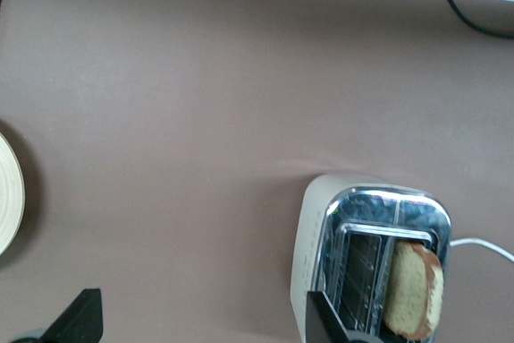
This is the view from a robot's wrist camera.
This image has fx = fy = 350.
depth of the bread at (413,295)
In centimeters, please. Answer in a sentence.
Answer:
The bread at (413,295) appears at a camera distance of 38.3 cm.
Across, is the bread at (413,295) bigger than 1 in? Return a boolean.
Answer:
true
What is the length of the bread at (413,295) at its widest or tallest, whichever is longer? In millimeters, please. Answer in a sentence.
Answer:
In the real world, the longest dimension of the bread at (413,295) is about 107 mm.
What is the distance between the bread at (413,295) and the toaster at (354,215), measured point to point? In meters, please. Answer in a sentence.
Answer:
The bread at (413,295) and the toaster at (354,215) sit about 0.108 m from each other.
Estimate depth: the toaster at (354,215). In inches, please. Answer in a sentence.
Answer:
The toaster at (354,215) sits 15.9 in from the camera.
